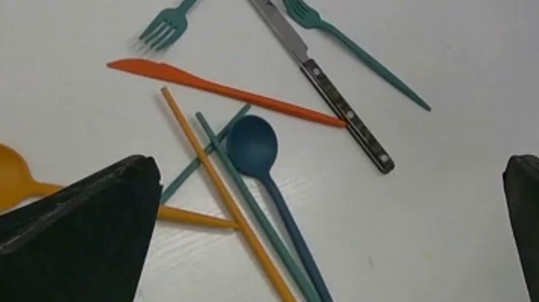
If the orange knife at (148, 69) rolls and bumps the thin dark grey knife at (269, 12), does the thin dark grey knife at (269, 12) get pushed left or right as the camera sees it? Return JSON. Answer: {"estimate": "right"}
If a reach ended at the thin dark grey knife at (269, 12) instead of the orange knife at (148, 69), which way must the arm go to fix it, left or right? Return JSON. Answer: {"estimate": "left"}
